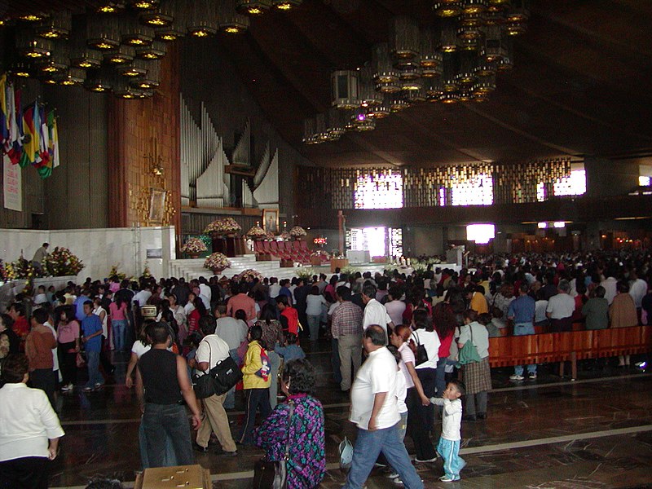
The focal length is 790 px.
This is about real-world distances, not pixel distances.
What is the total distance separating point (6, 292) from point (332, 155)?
20653mm

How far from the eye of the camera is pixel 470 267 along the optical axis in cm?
2375

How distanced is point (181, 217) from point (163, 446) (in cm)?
1853

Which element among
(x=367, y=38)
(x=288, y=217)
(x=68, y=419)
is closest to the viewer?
(x=68, y=419)

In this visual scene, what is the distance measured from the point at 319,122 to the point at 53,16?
11027 mm

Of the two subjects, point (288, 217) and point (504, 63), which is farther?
point (288, 217)

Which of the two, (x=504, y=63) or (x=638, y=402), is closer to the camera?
(x=638, y=402)

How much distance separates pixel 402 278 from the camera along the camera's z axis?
13.4 m

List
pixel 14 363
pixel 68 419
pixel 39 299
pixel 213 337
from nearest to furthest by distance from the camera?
pixel 14 363, pixel 213 337, pixel 68 419, pixel 39 299

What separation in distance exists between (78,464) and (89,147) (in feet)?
46.1

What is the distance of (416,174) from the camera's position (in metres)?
32.9

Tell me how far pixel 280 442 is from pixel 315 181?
2882 cm

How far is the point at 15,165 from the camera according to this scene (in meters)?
16.7

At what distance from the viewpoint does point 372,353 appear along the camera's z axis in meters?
5.00

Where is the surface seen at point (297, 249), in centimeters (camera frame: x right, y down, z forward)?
(-92, 17, 2511)

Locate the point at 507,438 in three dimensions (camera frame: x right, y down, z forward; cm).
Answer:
(161, 173, 699)

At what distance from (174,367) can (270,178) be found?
24.8 m

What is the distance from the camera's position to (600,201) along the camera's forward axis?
28844mm

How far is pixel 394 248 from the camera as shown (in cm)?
3369

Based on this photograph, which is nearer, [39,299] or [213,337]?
[213,337]

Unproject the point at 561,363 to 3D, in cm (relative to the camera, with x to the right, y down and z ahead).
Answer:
(297, 151, 991)

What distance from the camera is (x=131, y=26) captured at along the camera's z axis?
13789mm

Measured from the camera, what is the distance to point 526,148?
2944 centimetres
